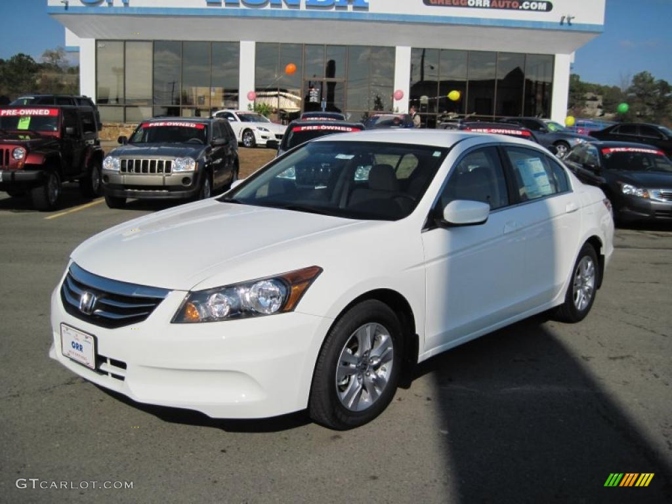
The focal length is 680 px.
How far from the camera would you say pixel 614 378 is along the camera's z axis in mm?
4805

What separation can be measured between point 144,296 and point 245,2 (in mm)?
28403

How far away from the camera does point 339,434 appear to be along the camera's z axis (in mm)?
3834

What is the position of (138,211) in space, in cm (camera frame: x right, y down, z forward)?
(-369, -75, 1279)

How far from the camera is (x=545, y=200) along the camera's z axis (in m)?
5.43

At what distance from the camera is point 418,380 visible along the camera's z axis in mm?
4656

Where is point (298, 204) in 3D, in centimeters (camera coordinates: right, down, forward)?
(-26, -33, 470)

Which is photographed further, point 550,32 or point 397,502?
point 550,32

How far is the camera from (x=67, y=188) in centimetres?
1642

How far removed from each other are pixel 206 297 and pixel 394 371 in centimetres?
130

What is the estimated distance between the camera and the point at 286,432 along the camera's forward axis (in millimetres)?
3814

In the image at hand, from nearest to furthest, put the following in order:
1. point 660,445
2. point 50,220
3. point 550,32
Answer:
point 660,445 → point 50,220 → point 550,32

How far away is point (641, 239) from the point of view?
11.2 metres

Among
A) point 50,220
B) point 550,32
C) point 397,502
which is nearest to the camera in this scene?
point 397,502

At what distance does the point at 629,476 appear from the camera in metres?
3.48

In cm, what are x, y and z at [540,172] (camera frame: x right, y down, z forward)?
(168, -65, 561)

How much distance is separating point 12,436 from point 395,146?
121 inches

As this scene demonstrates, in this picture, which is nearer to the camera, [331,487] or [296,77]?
[331,487]

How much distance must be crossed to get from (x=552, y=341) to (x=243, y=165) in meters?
15.3

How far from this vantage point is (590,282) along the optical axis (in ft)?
20.2

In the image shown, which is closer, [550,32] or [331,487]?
[331,487]

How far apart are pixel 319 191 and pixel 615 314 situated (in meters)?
3.36

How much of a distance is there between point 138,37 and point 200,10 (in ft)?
12.6
